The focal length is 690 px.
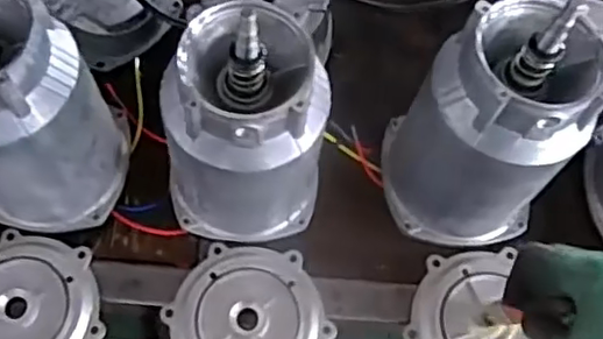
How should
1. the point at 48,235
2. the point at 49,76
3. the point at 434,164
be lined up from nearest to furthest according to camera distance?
the point at 49,76 → the point at 434,164 → the point at 48,235

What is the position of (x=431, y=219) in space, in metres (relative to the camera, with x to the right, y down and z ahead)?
(0.111, 0.042, 0.604)

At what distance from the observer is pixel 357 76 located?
0.690m

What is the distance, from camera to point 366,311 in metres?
0.608

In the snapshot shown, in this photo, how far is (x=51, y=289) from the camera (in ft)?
1.906

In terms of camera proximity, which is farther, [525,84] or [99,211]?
[99,211]

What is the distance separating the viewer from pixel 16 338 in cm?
56.5

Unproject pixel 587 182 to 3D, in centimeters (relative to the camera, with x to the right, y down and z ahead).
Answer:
(26.6, 1.1, 66.2)

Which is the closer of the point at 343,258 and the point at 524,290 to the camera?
the point at 524,290

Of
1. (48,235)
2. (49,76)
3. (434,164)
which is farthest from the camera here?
(48,235)

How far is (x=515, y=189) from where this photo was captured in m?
0.563

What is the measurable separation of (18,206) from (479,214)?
390 millimetres

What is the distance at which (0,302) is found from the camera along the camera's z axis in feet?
1.865

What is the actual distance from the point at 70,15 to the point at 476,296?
44.0 centimetres

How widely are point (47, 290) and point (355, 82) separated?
34.4cm

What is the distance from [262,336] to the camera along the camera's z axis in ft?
1.894

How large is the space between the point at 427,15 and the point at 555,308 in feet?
1.038

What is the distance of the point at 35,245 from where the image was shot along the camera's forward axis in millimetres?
603

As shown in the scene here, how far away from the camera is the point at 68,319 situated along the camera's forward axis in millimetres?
575

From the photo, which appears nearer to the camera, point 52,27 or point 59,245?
point 52,27

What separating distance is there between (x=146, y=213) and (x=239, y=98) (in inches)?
8.07

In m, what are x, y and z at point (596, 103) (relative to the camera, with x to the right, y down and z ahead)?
(0.191, -0.043, 0.458)

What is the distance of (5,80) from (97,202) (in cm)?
18.9
